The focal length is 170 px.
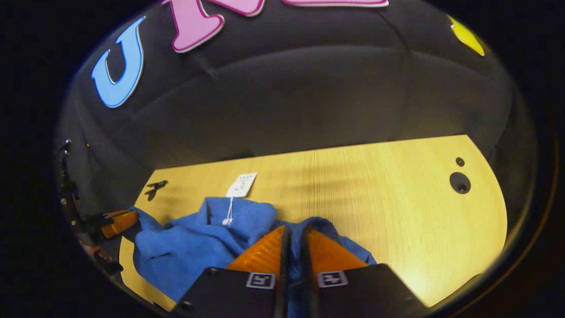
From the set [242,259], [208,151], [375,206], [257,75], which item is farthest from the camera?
[208,151]

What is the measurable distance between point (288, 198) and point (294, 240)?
0.156m

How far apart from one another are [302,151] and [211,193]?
0.236 m

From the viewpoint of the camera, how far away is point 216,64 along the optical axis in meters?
0.211

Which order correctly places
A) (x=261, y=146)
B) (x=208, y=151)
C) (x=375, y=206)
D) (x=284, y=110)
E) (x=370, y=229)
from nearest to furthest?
(x=370, y=229) → (x=375, y=206) → (x=284, y=110) → (x=261, y=146) → (x=208, y=151)

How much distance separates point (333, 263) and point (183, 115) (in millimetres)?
397

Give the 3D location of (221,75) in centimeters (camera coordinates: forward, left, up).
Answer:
(22.9, 10.7, 16.4)

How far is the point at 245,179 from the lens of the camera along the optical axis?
0.336 m

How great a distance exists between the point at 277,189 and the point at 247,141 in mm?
143

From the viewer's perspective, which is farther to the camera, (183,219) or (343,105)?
(183,219)

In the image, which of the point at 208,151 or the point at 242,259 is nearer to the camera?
the point at 242,259

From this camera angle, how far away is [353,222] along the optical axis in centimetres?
19.8

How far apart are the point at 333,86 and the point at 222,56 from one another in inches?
7.57

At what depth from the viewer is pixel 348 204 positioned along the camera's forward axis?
0.734 ft

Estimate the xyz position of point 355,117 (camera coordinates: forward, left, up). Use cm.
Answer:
(26.4, -13.2, 8.9)

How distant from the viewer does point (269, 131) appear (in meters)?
0.323

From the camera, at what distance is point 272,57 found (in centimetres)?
19.7

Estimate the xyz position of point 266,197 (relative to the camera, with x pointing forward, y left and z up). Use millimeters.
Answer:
(287, 31, -80)

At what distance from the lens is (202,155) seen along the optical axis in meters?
0.421

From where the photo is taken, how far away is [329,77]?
0.699 feet

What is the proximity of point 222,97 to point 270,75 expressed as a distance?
104 mm

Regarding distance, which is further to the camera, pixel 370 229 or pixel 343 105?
pixel 343 105

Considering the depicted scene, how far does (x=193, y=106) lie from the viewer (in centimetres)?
28.6
